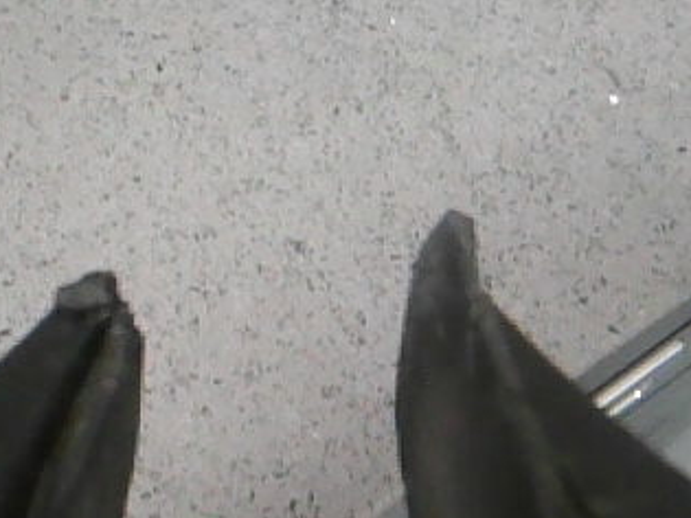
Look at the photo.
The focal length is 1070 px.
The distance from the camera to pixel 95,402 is 97 millimeters.
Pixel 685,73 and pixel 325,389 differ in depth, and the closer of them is pixel 325,389.
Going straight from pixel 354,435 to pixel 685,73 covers 177 millimeters.
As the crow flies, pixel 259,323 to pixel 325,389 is 27 millimeters.
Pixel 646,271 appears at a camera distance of 339 millimeters.
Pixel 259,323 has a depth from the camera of 318 millimeters.
